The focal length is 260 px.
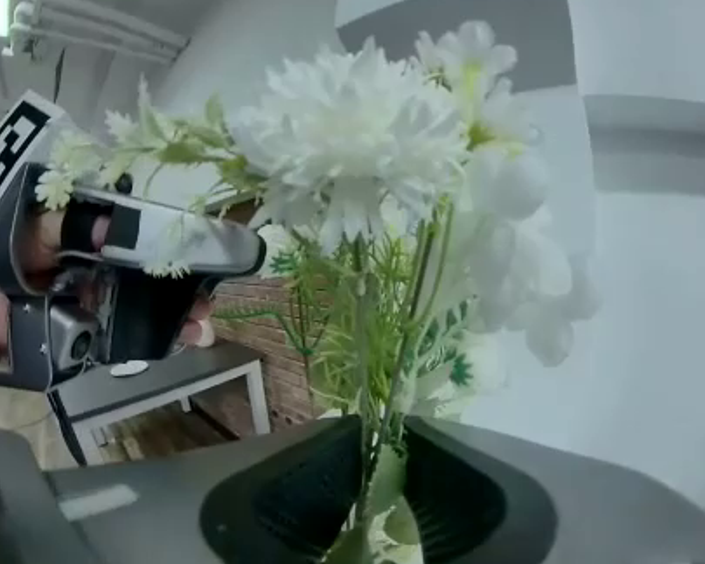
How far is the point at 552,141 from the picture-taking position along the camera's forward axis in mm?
336

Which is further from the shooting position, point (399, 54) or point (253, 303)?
point (253, 303)

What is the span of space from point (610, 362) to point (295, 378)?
1056mm

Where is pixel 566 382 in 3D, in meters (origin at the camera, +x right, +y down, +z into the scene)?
(0.362, 0.171, 0.346)

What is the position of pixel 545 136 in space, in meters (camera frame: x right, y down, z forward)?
(0.315, -0.250, 0.341)

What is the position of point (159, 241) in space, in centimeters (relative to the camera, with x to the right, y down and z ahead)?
(-8.6, -1.8, 10.6)

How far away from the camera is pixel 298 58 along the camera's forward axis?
74.4 cm

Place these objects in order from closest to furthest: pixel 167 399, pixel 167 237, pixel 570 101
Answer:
1. pixel 167 237
2. pixel 570 101
3. pixel 167 399

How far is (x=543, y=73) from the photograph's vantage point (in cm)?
31.1

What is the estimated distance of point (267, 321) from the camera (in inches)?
44.10

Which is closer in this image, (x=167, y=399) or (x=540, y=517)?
(x=540, y=517)

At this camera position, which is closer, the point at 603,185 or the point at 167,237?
the point at 167,237

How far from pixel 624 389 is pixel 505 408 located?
0.333m

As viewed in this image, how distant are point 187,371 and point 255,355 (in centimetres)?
29.5

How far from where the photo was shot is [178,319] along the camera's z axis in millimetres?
133

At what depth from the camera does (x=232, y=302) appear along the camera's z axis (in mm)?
1276

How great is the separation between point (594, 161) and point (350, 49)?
1.847 ft

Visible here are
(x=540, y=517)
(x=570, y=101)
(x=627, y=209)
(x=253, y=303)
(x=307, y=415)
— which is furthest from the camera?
(x=253, y=303)

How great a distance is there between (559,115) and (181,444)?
2.406m

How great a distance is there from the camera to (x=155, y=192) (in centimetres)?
154.0

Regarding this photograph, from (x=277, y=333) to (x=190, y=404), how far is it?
1.486 m

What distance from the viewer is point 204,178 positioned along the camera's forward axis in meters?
1.109

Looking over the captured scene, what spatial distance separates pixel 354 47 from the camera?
1.351 feet
